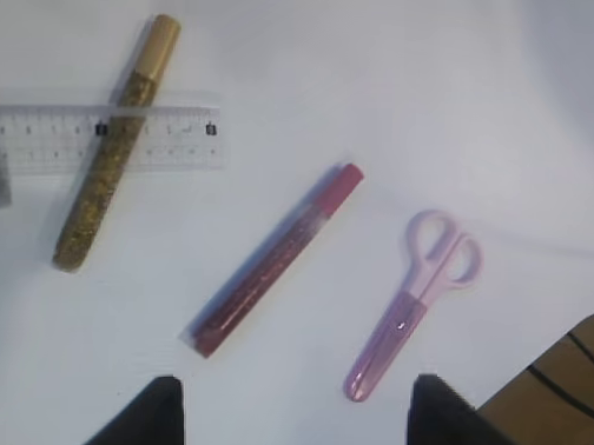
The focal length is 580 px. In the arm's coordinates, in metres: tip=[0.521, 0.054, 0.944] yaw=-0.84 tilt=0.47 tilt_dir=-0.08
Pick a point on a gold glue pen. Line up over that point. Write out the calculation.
Gold glue pen: pixel (114, 141)
Going straight down, the gripper lands at: (169, 308)
Gap right in the image ~ -0.026 m
Gap up in the image ~ 0.079 m
Image right, in the arm's axes = (cos(yaw), sin(yaw)) = (cos(-0.84), sin(-0.84)) = (0.667, -0.745)
Image up, in the arm's axes = (-sin(yaw), cos(yaw)) = (0.745, 0.667)
Move = gap right * image right + gap up * image up = -0.026 * (0.667, -0.745) + 0.079 * (0.745, 0.667) = (0.042, 0.072) m
Goal = tip + move = (0.521, 0.054) + (0.042, 0.072) = (0.563, 0.126) m
Distance to move = sqrt(0.042**2 + 0.072**2) = 0.083 m
Lined up to begin with (within 0.02 m)? 0.083 >= 0.02, so no
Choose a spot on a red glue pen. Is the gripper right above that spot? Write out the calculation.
Red glue pen: pixel (276, 259)
Going straight down, the gripper lands at: (169, 308)
Gap right in the image ~ 0.053 m
Gap up in the image ~ 0.025 m
Image right, in the arm's axes = (cos(yaw), sin(yaw)) = (cos(-0.84), sin(-0.84)) = (0.667, -0.745)
Image up, in the arm's axes = (-sin(yaw), cos(yaw)) = (0.745, 0.667)
Move = gap right * image right + gap up * image up = 0.053 * (0.667, -0.745) + 0.025 * (0.745, 0.667) = (0.054, -0.023) m
Goal = tip + move = (0.521, 0.054) + (0.054, -0.023) = (0.575, 0.031) m
Distance to move = sqrt(0.054**2 + (-0.023)**2) = 0.059 m
Lined up (within 0.02 m)? 0.059 >= 0.02, so no
